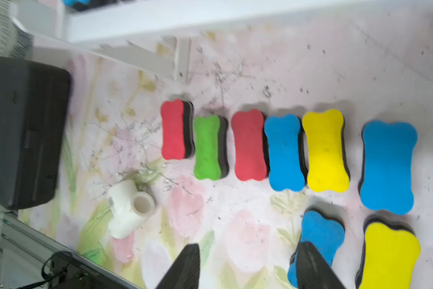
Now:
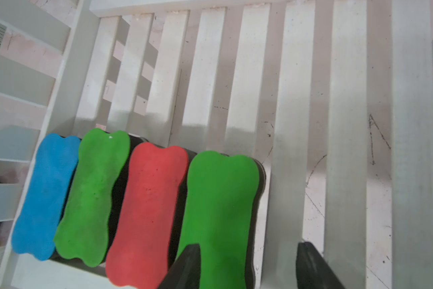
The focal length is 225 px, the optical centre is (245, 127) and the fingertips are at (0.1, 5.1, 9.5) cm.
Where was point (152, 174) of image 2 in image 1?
out of view
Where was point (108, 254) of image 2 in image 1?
out of view
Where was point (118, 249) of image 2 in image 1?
out of view
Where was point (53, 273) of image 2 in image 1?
[95, 18]
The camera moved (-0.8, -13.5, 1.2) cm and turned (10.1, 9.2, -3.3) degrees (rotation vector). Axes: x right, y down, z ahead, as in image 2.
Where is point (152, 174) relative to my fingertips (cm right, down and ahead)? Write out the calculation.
In image 1: out of view, so can't triangulate
Estimated depth ~ 12.4 cm
Right of the camera ~ -5.2 cm
Down from the camera ~ 2.4 cm
Offset = (right, down, depth) - fingertips = (-5.2, 2.4, 12.4) - (0.1, 5.1, 9.5) = (-5.3, -2.7, 2.9) cm
Would closing now pinch that exact spot? no
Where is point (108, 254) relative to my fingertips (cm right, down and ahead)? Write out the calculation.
In image 1: out of view, so can't triangulate
Estimated depth ~ 12.0 cm
Right of the camera ~ -7.4 cm
Down from the camera ~ 6.4 cm
Offset = (right, down, depth) - fingertips = (-7.4, 6.4, 12.0) - (0.1, 5.1, 9.5) = (-7.5, 1.3, 2.5) cm
Would closing now pinch that exact spot? no
